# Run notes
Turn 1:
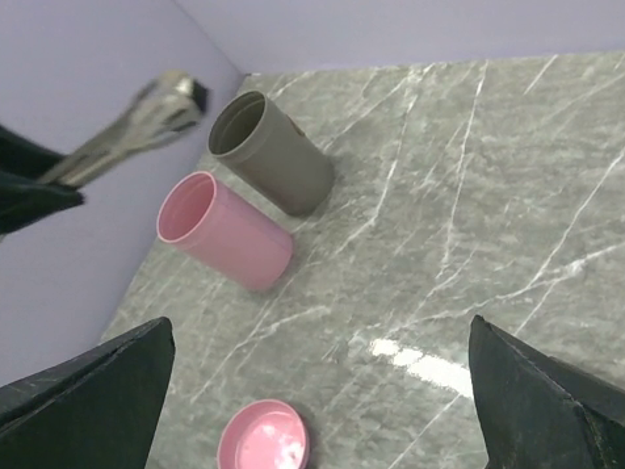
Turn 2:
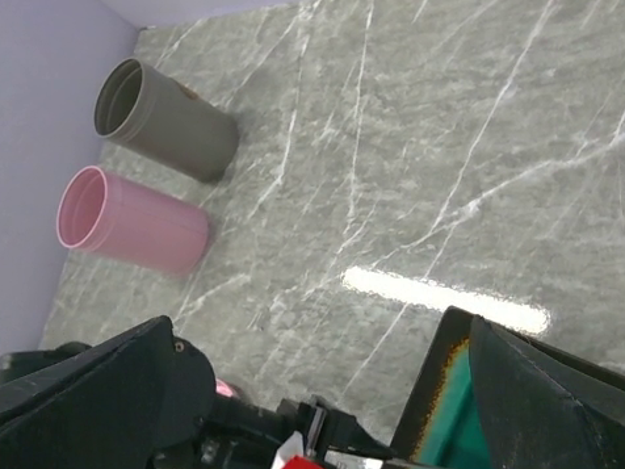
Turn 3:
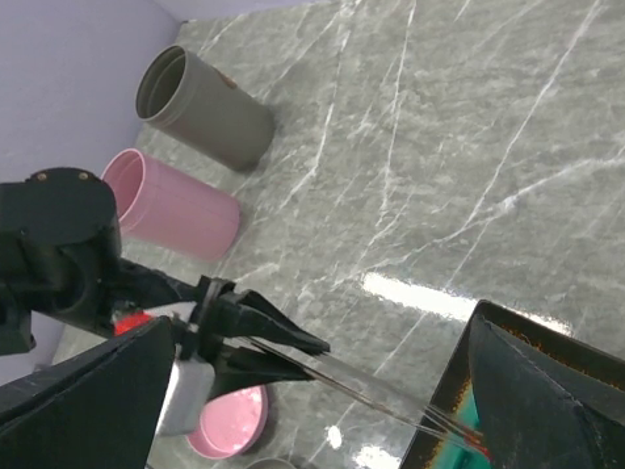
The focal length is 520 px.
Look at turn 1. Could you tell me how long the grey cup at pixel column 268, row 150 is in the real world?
~18.8 cm
